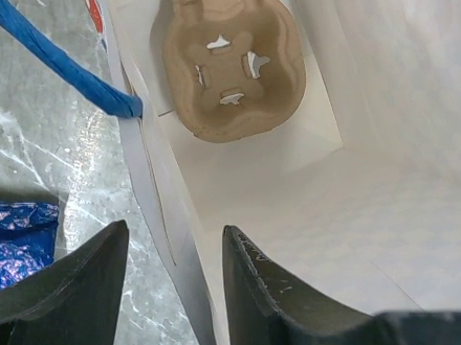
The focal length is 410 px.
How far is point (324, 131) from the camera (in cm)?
37.4
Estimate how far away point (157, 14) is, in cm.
34.3
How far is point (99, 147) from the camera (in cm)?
36.2
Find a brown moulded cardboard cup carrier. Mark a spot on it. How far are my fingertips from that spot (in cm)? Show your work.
Where the fingertips would meet: at (174, 234), depth ≈ 14.9 cm
Brown moulded cardboard cup carrier: at (232, 49), depth ≈ 31.1 cm
Forward = object depth − fingertip depth = 31.1 − 14.9 = 16.2 cm
Right of the fingertips ≈ 3.8 cm
Down from the fingertips ≈ -12.1 cm
Distance = √(forward² + right² + down²) = √(16.2² + 3.8² + (-12.1)²) = 20.6 cm
